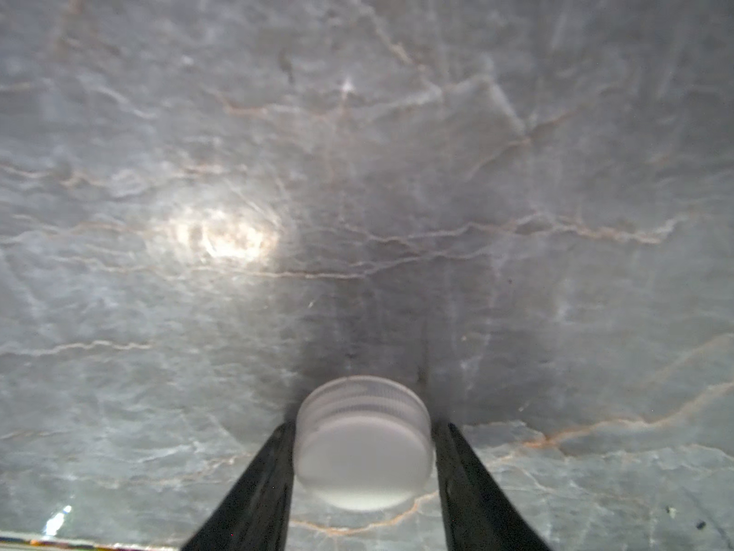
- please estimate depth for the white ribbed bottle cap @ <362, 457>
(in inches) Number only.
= 3.3
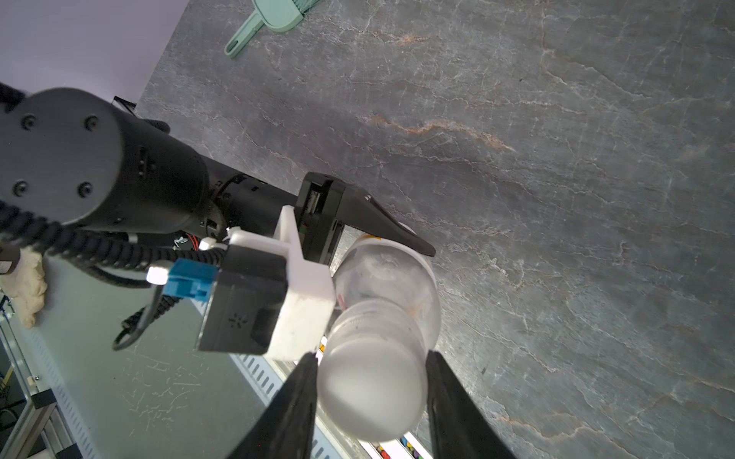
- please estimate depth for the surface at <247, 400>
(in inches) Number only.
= 14.4
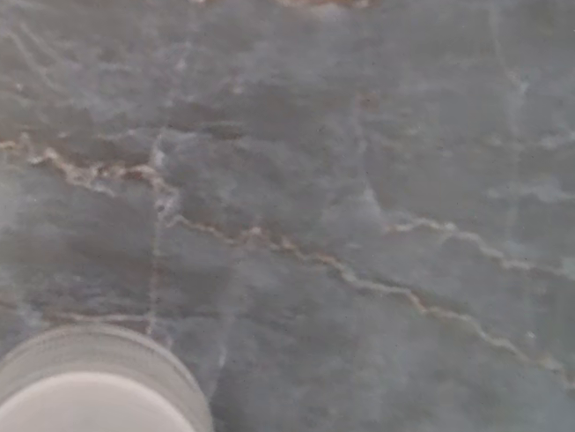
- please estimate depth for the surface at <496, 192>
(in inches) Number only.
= 4.1
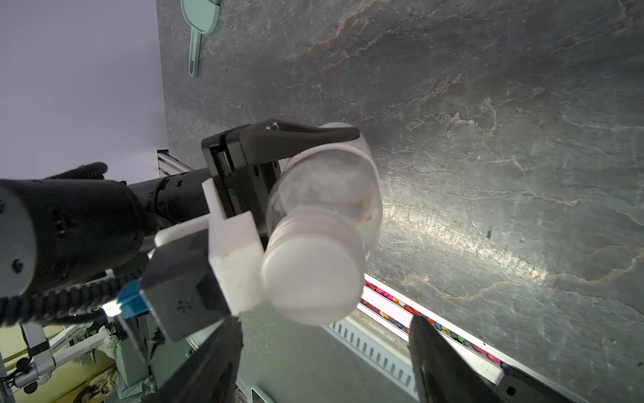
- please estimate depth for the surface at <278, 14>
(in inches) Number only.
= 12.7
